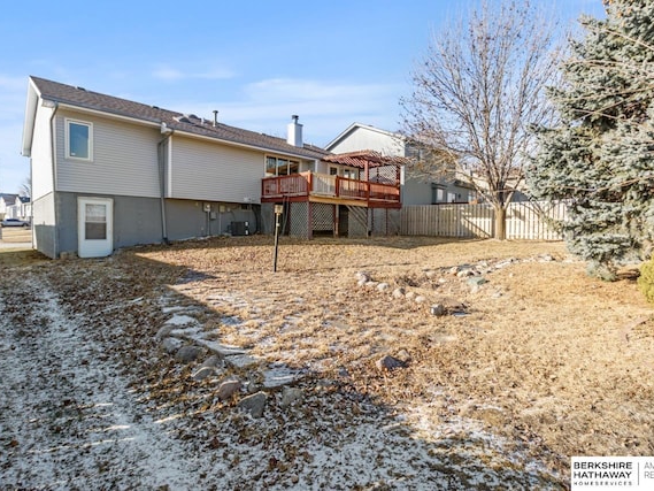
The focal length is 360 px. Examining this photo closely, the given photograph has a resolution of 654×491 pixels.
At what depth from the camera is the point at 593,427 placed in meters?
2.63

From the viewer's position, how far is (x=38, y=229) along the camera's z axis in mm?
14400

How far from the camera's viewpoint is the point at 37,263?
10785 mm

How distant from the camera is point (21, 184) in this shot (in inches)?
2388

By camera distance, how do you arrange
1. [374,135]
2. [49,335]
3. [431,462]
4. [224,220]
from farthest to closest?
1. [374,135]
2. [224,220]
3. [49,335]
4. [431,462]

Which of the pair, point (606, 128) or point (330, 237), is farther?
point (330, 237)

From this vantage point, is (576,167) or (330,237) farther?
(330,237)

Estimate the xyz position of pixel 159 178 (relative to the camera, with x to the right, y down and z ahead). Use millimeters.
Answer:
(-6107, -2429, 13378)

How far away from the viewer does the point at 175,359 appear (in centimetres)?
402

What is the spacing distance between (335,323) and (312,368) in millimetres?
1302

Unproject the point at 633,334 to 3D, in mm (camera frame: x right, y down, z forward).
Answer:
(3673, 1059, 4256)

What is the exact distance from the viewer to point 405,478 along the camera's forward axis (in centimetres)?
220

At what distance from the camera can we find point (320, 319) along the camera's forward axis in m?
5.04

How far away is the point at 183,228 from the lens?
46.0ft

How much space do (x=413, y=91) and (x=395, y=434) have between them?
14076 mm

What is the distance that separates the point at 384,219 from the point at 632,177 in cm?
1485

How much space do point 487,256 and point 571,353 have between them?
6.34m

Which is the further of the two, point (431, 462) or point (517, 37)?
point (517, 37)

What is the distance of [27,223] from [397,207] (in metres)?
40.0

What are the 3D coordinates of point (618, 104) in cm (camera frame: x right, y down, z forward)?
(424, -205, 517)

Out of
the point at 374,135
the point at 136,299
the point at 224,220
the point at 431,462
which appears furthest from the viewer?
the point at 374,135

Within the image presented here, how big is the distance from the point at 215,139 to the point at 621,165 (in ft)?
41.5

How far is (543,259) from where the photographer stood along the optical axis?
8919 mm
